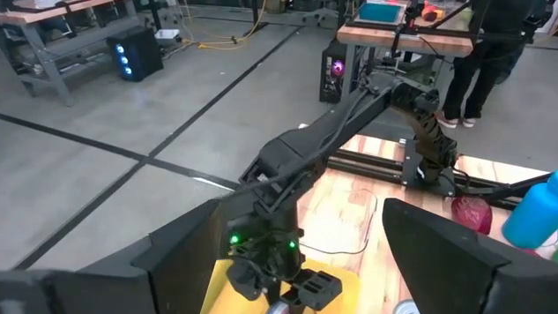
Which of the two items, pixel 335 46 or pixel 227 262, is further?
pixel 335 46

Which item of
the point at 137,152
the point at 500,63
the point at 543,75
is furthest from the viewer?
the point at 543,75

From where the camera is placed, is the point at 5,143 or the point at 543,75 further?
the point at 543,75

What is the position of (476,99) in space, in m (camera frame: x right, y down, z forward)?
(1.553, -0.454, 2.220)

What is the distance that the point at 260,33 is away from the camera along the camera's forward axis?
4.526 metres

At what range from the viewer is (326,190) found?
0.753 metres

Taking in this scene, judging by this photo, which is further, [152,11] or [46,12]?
[152,11]

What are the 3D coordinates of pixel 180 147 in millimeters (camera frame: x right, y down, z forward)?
(-804, -75, 2325)

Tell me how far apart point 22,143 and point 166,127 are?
1222mm

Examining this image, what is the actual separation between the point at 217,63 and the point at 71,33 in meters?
1.543

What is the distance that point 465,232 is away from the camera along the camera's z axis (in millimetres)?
75

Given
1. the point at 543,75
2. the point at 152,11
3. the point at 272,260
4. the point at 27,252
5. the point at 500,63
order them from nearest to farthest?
the point at 272,260 → the point at 27,252 → the point at 500,63 → the point at 543,75 → the point at 152,11

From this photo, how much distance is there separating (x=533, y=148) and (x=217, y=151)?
2470mm

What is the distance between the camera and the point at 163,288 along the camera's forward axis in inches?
2.43

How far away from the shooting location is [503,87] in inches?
116.63

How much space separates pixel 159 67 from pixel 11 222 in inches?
91.56

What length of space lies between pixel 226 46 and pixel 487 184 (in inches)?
159.63

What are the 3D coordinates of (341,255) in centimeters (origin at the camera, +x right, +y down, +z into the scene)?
(13.3, 20.9, 60.2)

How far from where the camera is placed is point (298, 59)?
368.1 centimetres

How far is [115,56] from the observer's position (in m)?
3.164

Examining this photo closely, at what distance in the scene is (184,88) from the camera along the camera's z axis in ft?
10.357

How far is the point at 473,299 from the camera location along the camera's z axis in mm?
63

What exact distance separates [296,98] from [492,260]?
9.557 feet
